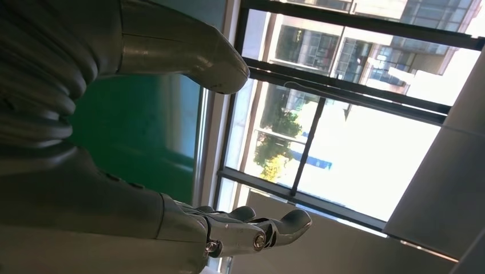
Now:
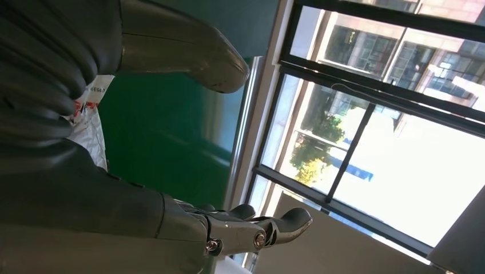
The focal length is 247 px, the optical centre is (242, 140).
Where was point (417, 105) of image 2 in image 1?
[362, 96]
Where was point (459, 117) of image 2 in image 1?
[397, 104]
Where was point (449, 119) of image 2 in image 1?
[389, 106]
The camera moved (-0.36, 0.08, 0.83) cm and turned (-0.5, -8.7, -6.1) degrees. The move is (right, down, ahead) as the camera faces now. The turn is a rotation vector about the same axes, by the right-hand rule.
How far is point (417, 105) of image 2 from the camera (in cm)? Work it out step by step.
In image 1: (362, 96)
Lens distortion: small
Corrected for the turn = (362, 96) rotated by (0.5, 8.7, 6.1) degrees = (417, 106)
Disparity in y = 106 - 105 = 1 px, too small to triangulate
Depth by eye ~ 188.6 cm
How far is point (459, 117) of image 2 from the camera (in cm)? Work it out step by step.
In image 1: (397, 104)
Lens distortion: small
Corrected for the turn = (397, 104) rotated by (0.5, 8.7, 6.1) degrees = (459, 118)
Disparity in y = 118 - 117 = 1 px, too small to triangulate
Depth by eye ~ 178.3 cm
